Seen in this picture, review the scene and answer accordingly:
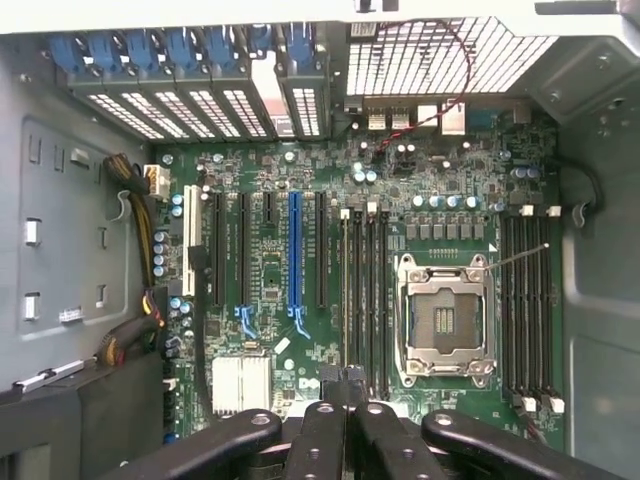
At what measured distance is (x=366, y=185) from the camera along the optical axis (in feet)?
1.03

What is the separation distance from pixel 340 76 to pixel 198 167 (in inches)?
5.23

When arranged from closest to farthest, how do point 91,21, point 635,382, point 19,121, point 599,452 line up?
point 91,21, point 19,121, point 635,382, point 599,452

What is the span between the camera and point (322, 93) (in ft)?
0.75

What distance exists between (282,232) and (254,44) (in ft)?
0.48

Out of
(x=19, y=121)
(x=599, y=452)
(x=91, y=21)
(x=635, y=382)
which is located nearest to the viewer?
(x=91, y=21)

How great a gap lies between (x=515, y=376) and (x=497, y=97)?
8.22 inches

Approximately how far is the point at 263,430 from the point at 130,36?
0.20m

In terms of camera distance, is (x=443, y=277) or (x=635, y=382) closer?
(x=635, y=382)

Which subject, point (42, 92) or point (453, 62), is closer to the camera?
point (42, 92)

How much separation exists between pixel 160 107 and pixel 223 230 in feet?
0.34

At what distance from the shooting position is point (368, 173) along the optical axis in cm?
30.5

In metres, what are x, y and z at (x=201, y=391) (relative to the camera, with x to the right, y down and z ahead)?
(-0.092, 0.115, 0.306)

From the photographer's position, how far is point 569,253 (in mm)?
300

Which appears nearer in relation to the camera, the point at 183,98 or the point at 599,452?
the point at 183,98

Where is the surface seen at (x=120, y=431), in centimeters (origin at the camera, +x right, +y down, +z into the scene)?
(-11.8, 11.1, 23.3)

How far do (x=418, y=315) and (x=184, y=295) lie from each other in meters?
0.18

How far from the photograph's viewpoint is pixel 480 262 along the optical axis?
0.31 m

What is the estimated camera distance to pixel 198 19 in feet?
0.56

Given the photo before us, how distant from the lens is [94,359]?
248 mm

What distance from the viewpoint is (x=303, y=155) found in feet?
1.04

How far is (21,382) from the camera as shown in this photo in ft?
0.62

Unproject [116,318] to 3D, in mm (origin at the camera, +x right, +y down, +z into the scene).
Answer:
(-143, 52, 277)
